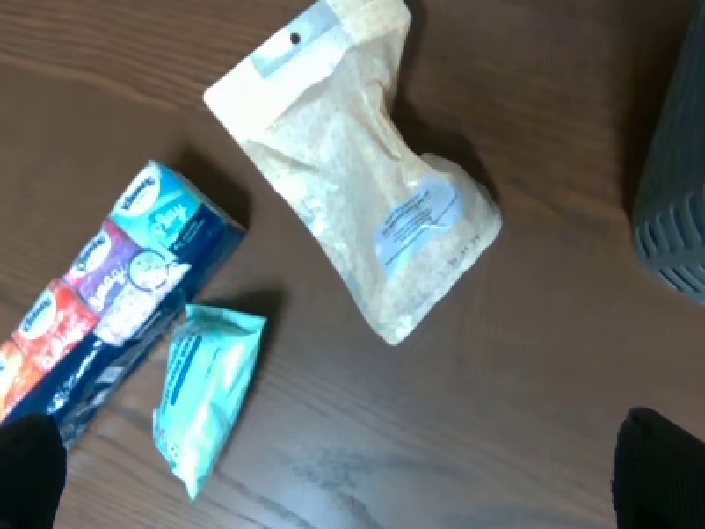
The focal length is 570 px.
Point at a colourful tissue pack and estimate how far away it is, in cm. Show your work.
Position in the image: (102, 313)
Edge pixels: (35, 302), (124, 377)
Span in pixels = √((124 − 35)² + (377 − 302)²) = 116 px
True span ≈ 8.1 cm
Depth = focal length × true span / span in pixels = 570 × 8.1 / 116 = 39.8 cm
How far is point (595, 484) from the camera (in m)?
0.359
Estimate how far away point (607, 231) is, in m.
0.379
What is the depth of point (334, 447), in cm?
39.5
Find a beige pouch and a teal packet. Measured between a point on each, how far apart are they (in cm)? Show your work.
Beige pouch: at (399, 215), depth ≈ 35.9 cm
Teal packet: at (215, 340), depth ≈ 37.1 cm
Difference in the image plane ≈ 14.2 cm
Depth difference = 37.1 − 35.9 = 1.2 cm
Total distance = √(difference in the image plane² + depth difference²) = √(14.2² + 1.2²) = 14.3 cm
